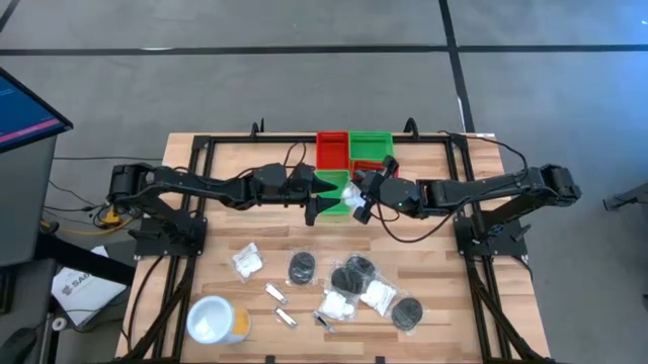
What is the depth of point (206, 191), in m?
0.731
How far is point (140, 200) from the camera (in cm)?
67.8
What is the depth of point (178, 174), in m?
0.703
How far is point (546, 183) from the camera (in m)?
0.698
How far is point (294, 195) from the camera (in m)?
0.813
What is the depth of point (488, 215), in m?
0.880
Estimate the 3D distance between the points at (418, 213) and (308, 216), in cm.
25.6
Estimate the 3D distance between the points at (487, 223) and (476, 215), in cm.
3.9
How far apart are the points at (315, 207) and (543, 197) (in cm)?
48.9
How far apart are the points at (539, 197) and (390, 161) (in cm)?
32.5
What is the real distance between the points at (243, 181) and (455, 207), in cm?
49.8
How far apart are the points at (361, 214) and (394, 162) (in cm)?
15.6
